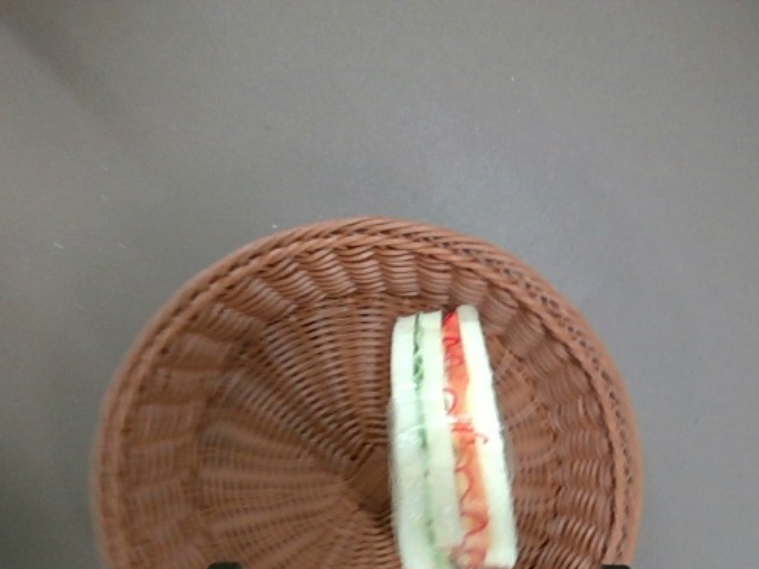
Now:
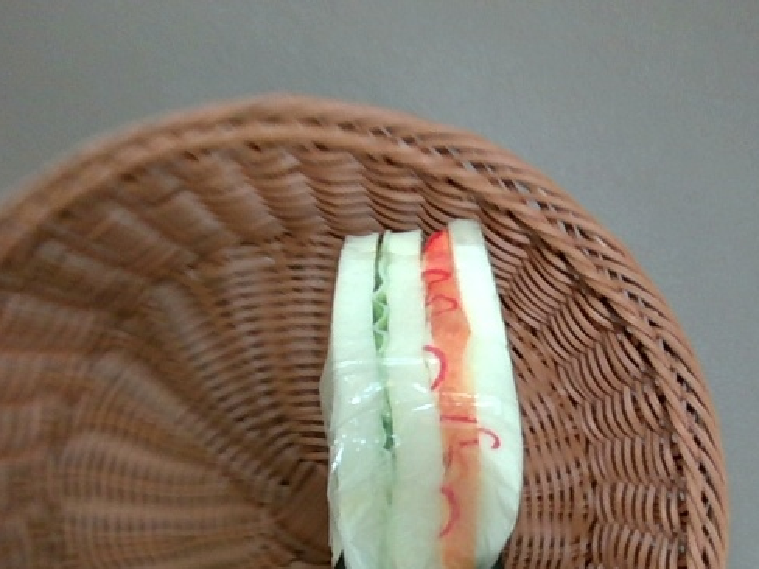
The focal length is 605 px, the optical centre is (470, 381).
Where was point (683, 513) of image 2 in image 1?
[613, 481]
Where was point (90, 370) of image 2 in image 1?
[224, 381]
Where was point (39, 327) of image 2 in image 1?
[200, 354]
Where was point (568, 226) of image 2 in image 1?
[542, 298]
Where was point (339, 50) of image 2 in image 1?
[392, 167]
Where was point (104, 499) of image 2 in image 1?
[231, 468]
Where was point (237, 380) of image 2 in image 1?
[323, 390]
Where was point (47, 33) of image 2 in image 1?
[199, 156]
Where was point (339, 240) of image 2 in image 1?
[393, 298]
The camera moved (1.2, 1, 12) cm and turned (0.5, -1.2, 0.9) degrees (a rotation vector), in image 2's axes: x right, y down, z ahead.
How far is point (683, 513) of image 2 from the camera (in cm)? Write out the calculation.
Match in image 1: (613, 481)
Lens distortion: small
Corrected for the turn = (613, 481) rotated by (-0.5, 1.2, -0.9) degrees = (628, 485)
Shift in x = 628 - 683 = -55 px
Pixels from centre = 628 - 470 = 158 px
Depth = (focal length * move right - pixels from centre * move ahead) / shift = (605 * 1.2 - 158 * 12) / (-55) = (726 - 1896) / (-55) = -1170 / (-55) = 21.3 cm
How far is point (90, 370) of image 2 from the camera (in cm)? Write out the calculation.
Match in image 1: (224, 381)
Lens distortion: small
Corrected for the turn = (224, 381) rotated by (-0.5, 1.2, -0.9) degrees = (239, 390)
Shift in x = 239 - 90 = 149 px
Pixels from centre = 239 - 470 = -231 px
Depth = (focal length * move right - pixels from centre * move ahead) / shift = (605 * 1.2 - (-231) * 12) / 149 = (726 - (-2772)) / 149 = 3498 / 149 = 23.5 cm
